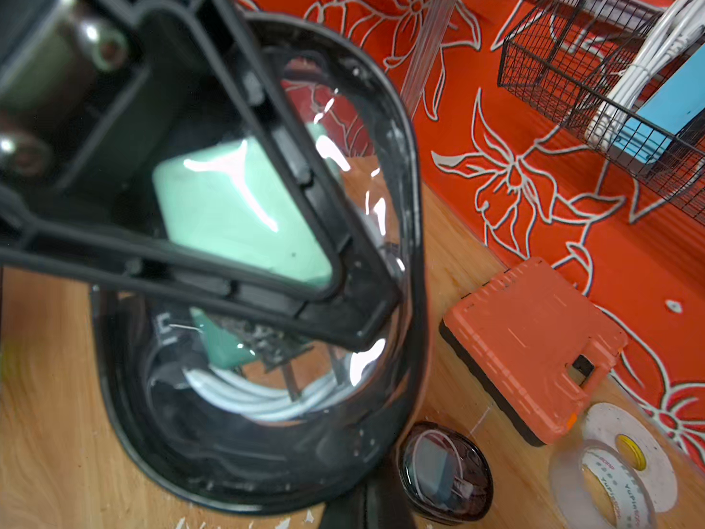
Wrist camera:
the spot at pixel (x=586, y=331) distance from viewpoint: 48.2 centimeters.
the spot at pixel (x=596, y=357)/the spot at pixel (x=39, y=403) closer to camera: The spot at pixel (x=39, y=403).
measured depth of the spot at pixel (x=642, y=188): 45.6 centimeters.
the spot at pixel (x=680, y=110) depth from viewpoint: 31.2 centimeters.
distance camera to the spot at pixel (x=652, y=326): 48.1 centimeters.
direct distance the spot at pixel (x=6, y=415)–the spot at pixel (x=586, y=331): 69.2 centimeters.
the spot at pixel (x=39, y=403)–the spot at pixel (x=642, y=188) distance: 76.6 centimeters.
